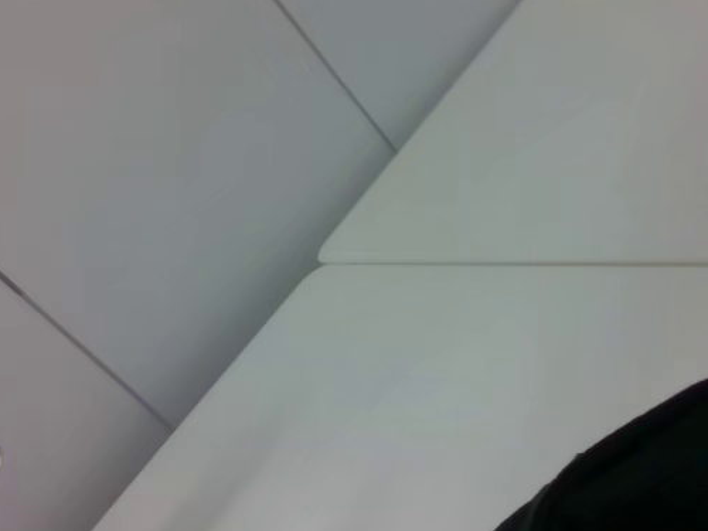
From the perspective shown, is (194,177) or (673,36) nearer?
(673,36)

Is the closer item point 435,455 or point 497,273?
point 435,455

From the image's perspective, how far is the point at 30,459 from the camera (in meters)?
0.799

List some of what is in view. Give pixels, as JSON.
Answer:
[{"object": "black shirt", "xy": [676, 499]}]

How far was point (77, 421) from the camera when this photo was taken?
818 mm

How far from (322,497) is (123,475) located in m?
0.340

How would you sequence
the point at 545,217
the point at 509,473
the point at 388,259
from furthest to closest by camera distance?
the point at 388,259
the point at 545,217
the point at 509,473

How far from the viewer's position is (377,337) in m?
0.679

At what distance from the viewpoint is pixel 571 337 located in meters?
0.527

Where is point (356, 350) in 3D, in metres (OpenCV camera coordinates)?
(0.002, 0.068, 0.686)

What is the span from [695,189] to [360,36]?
18.93 inches

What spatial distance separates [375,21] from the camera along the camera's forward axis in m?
0.945

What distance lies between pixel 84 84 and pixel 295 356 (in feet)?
1.052

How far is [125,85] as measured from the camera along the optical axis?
813 mm

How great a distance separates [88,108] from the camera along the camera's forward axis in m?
0.798

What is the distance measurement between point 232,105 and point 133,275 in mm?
198

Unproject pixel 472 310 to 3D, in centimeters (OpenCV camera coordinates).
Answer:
(8.5, 3.3, 61.8)

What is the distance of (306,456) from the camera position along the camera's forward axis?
0.621 m
